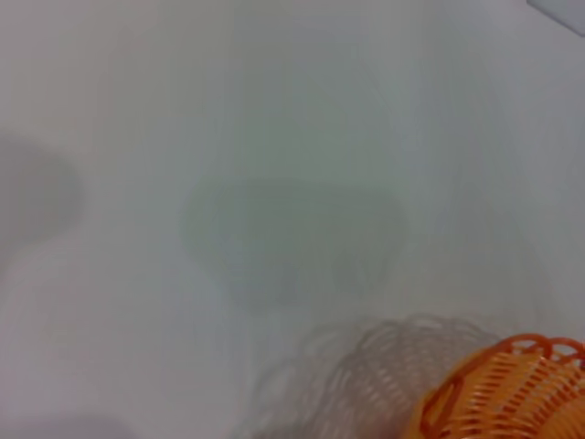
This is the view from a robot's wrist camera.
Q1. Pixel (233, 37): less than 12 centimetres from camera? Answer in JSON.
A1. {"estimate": false}

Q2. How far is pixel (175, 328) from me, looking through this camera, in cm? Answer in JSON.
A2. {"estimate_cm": 18.9}

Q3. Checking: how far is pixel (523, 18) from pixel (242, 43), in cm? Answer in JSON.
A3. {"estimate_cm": 27.6}

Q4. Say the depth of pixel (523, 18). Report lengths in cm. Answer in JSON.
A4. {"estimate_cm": 41.9}

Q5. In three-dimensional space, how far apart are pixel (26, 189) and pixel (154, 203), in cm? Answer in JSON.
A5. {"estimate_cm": 4.1}

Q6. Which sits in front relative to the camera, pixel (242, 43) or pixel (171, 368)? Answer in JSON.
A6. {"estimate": "pixel (171, 368)"}

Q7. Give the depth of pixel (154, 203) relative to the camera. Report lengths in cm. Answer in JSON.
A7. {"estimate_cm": 19.6}

